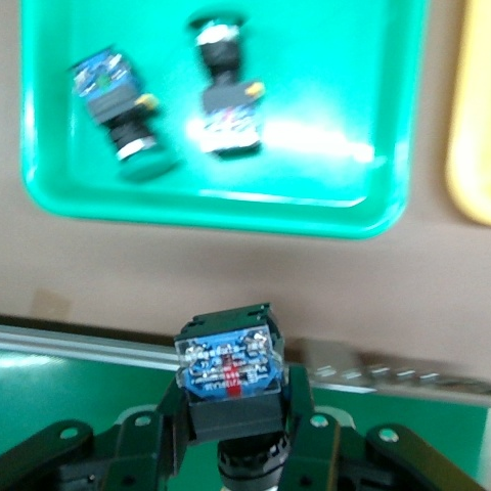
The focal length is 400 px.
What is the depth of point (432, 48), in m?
0.260
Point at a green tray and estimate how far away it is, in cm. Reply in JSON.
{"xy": [337, 63], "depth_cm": 26.5}
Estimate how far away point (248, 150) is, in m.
0.276
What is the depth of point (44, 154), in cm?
26.6
